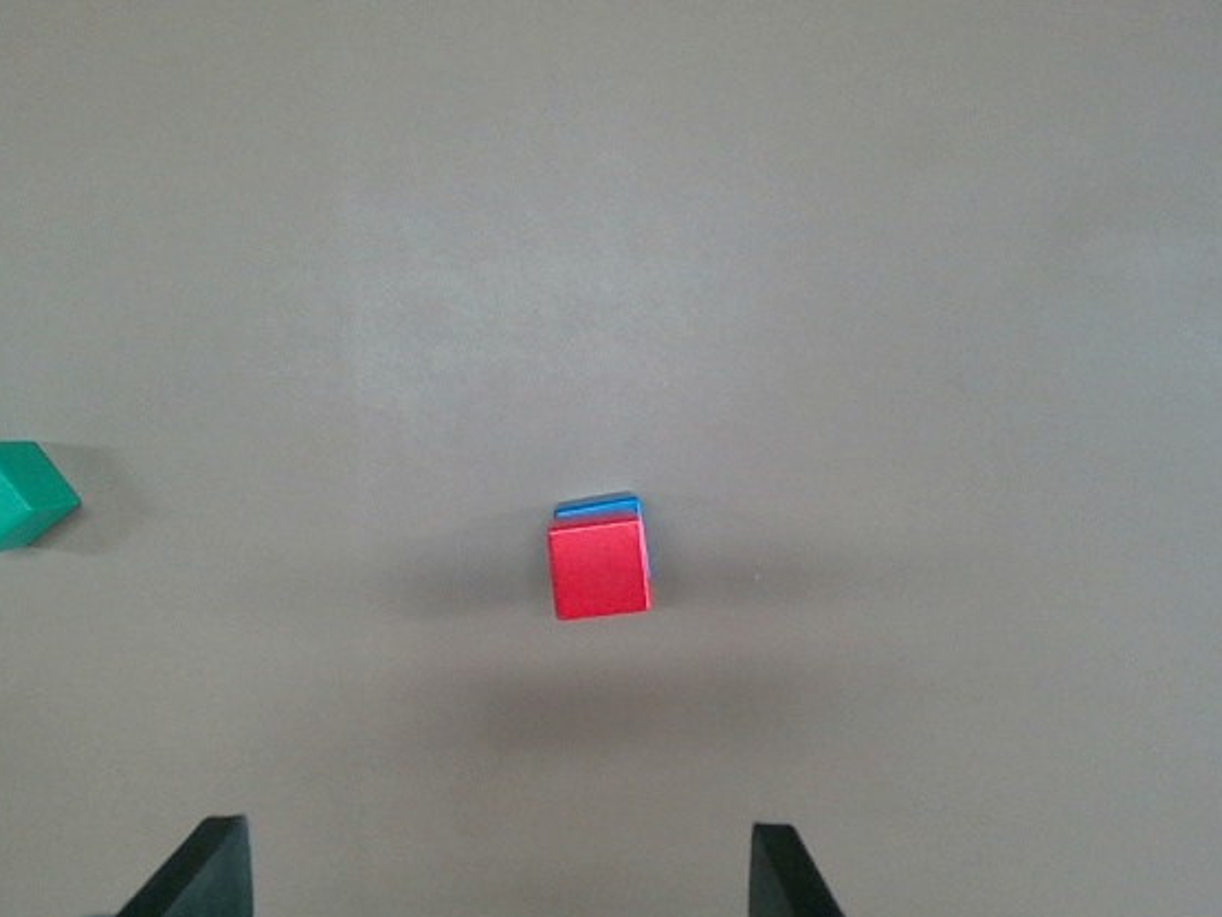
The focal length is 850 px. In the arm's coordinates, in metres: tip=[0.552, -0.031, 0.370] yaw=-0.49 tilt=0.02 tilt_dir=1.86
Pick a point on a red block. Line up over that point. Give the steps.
Red block: pixel (598, 577)
Spot straight below the gripper: (547, 591)
Offset right in the image ≈ 0.027 m
Offset up in the image ≈ 0.007 m
Image right, in the arm's axes = (cos(yaw), sin(yaw)) = (cos(-0.49), sin(-0.49)) = (0.882, -0.471)
Image up, in the arm's axes = (-sin(yaw), cos(yaw)) = (0.471, 0.882)
Move = offset right × image right + offset up × image up = 0.027 × (0.882, -0.471) + 0.007 × (0.471, 0.882) = (0.027, -0.007) m
Goal = tip + move = (0.552, -0.031) + (0.027, -0.007) = (0.579, -0.038) m
Distance to move = √(0.027² + (-0.007)²) = 0.028 m
Lined up before the move (within 0.02 m)? 0.028 ≥ 0.02, so no
